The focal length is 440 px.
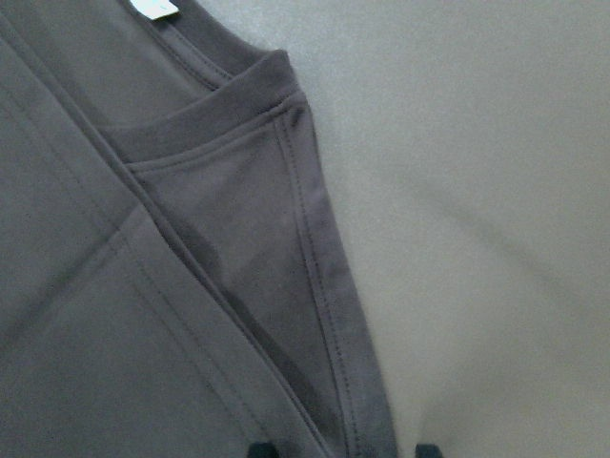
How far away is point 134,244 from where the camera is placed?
6.68 inches

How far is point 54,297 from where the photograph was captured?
6.71 inches

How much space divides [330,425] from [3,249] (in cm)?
14.4

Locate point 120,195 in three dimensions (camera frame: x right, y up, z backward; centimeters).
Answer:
(-7.3, 1.3, -17.3)

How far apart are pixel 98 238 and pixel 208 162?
52 mm

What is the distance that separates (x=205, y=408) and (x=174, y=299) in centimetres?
4.1

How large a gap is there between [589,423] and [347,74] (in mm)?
148

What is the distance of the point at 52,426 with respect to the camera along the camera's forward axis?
0.164 metres

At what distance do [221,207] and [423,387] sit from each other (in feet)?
0.319

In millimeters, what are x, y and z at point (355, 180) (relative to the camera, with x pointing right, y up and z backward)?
(19, 17, -164)

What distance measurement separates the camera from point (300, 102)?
0.559ft

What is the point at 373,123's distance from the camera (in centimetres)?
16.6

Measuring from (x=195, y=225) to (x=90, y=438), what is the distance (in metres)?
0.087

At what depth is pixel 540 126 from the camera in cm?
15.9

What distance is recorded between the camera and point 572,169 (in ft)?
0.512

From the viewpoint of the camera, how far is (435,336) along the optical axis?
15.3cm

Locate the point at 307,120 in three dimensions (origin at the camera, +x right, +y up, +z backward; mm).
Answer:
(0, 41, -169)

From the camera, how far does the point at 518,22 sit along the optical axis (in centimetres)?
16.6

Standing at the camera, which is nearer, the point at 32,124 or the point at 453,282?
the point at 453,282

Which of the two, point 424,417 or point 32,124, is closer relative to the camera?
point 424,417
